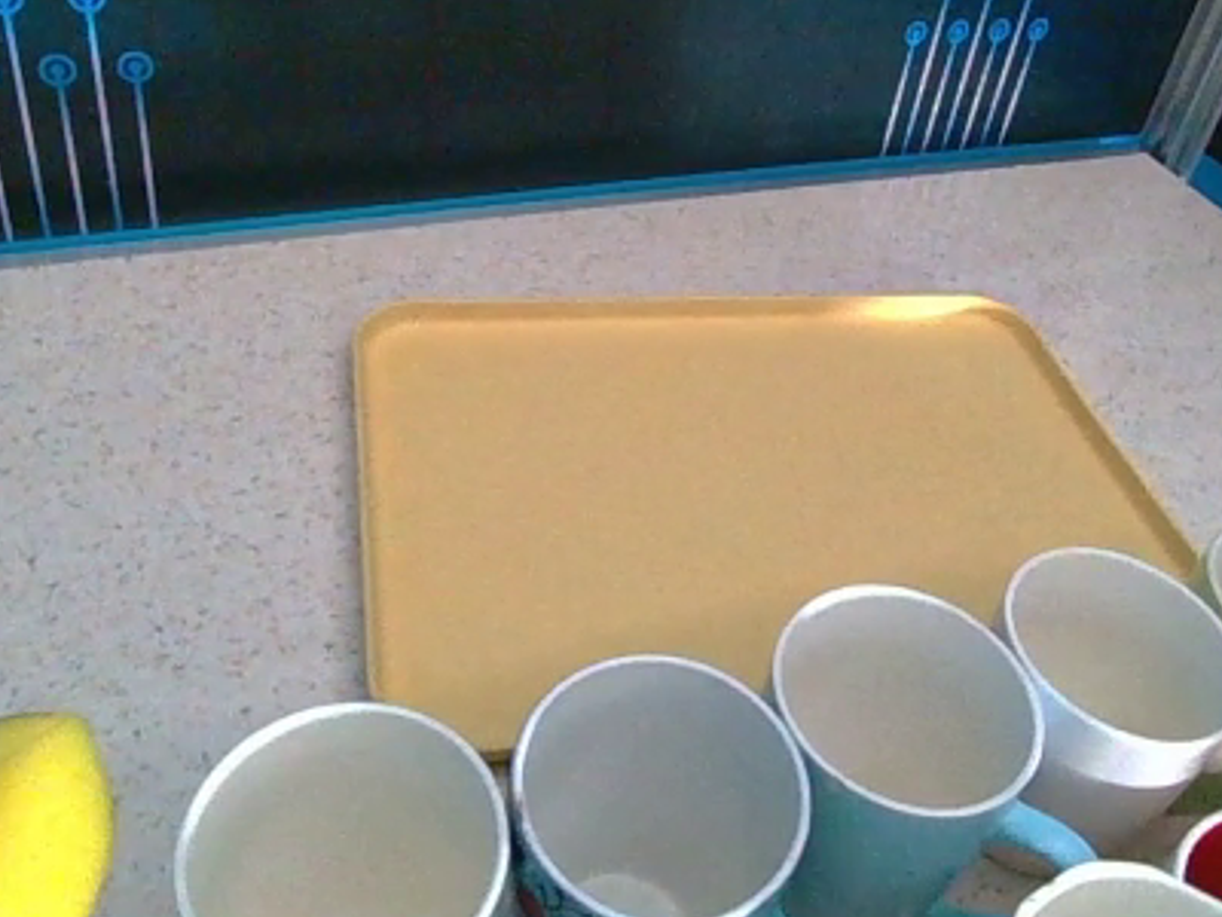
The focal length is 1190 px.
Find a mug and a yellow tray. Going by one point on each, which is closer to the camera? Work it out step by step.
Mug: pixel (658, 777), depth: about 36.9 cm
Yellow tray: pixel (603, 475), depth: about 55.0 cm
Compare the depths: 36.9 < 55.0
Answer: mug
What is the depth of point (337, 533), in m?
0.50
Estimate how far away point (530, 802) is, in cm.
33.2
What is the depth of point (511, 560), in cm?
50.2
